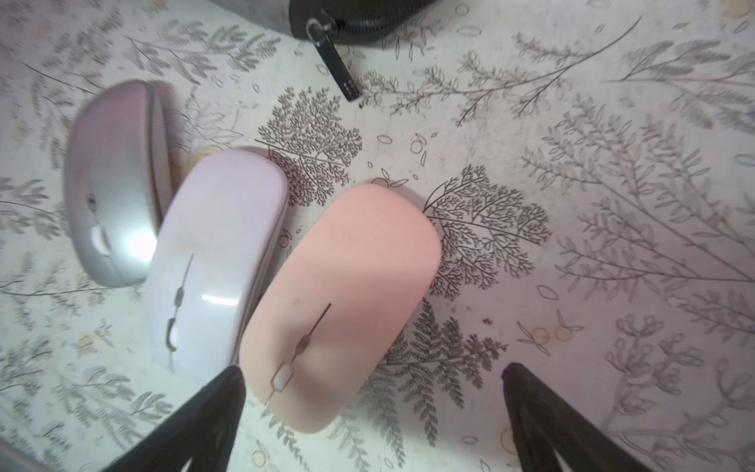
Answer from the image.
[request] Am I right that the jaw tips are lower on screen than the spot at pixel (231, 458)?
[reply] No
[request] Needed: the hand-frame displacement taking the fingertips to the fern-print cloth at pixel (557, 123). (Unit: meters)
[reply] Right by 0.083 metres, then up by 0.076 metres, then forward by 0.068 metres
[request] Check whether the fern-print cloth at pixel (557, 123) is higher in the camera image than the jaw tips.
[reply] Yes
